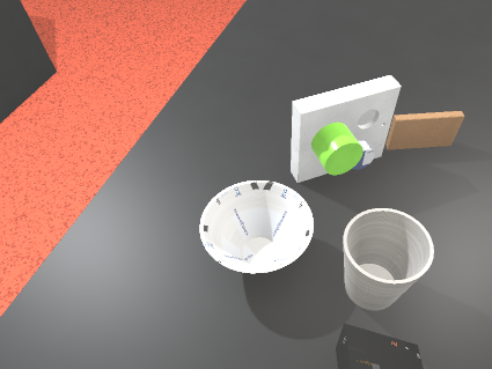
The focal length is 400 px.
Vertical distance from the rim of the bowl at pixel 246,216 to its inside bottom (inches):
2.0
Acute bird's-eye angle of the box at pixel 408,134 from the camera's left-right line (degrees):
2
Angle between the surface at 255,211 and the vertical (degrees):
33
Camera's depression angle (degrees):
49
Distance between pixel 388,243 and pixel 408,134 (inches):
6.8
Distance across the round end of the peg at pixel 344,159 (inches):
1.7
